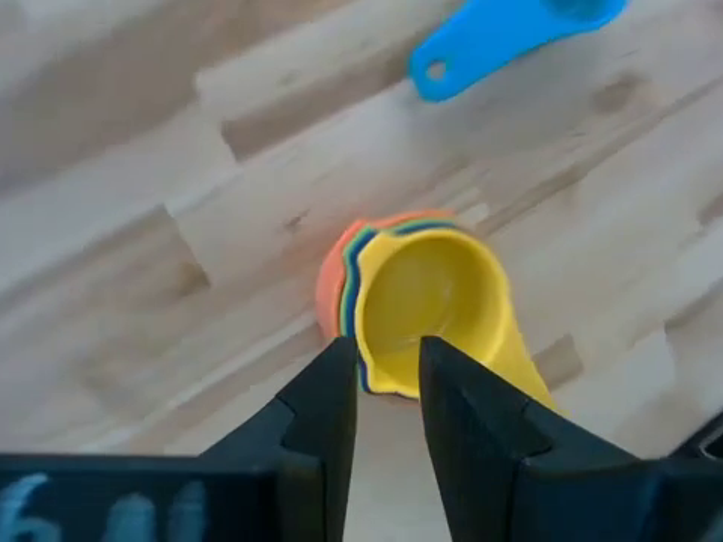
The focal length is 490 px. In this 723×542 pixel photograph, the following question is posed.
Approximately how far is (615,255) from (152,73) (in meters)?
0.29

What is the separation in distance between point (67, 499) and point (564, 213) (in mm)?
306

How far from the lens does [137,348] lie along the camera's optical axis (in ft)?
0.75

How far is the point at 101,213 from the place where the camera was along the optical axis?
215 millimetres

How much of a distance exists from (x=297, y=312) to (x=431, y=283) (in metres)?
0.07

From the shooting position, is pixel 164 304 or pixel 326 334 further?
pixel 326 334

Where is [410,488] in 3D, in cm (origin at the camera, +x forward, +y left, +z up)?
(28.8, -2.9, -12.9)

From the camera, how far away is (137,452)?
23.3 centimetres

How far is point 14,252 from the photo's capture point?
0.676ft

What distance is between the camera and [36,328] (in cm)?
21.2

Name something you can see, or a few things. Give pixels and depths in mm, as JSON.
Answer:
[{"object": "yellow cup", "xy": [425, 309], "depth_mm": 236}]

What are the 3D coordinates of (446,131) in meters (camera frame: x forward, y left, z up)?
(0.267, -0.046, 0.076)

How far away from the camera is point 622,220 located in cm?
31.6

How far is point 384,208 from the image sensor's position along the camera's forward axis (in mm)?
261

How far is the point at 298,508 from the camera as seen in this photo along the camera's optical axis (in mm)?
41

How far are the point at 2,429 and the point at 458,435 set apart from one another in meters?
0.23

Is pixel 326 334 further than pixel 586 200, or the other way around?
pixel 586 200

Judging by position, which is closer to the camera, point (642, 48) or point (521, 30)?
point (521, 30)
